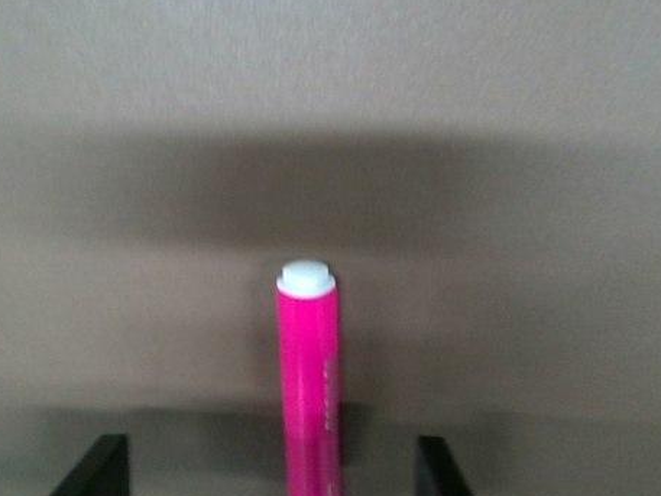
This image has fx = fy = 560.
1. lateral offset of the pink marker at (311,430) from the gripper fingers in centimetres? Leave out the unit. Positive means right.
1.1
2. Looking at this photo, what's the depth of the pink marker at (311,430) in centimetres? Leave out the unit.
15.4
3. In the wrist cam, what up/down offset separates the end effector's pointing axis from the pink marker at (311,430) in centimetres? Leave out the unit. Use signs: + is down.
-1.2
